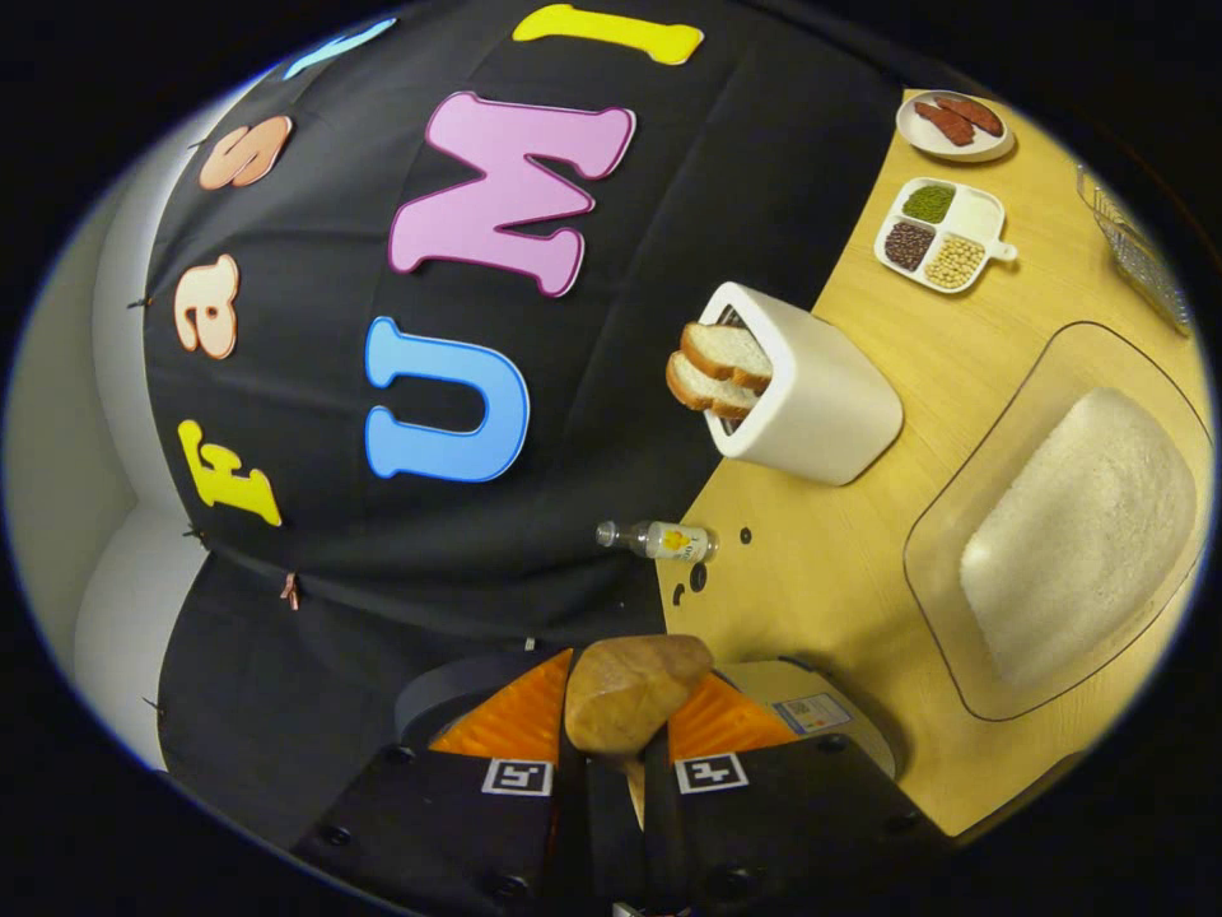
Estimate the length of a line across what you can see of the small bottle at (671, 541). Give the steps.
Actual size ≈ 19.2 cm
Edges: (595, 534), (716, 546)
Size in the image = √((716 - 595)² + (546 - 534)²) = 122 px
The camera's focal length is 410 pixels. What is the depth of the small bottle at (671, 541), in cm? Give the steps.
Depth = focal length · actual size / size in the image = 410 · 19.2 / 122 = 64.5 cm
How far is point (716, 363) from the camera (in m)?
0.33
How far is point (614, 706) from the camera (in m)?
0.08
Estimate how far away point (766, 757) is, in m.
0.06
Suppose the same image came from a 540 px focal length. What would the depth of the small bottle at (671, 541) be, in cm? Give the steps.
Depth = focal length · actual size / size in the image = 540 · 19.2 / 122 = 85.0 cm
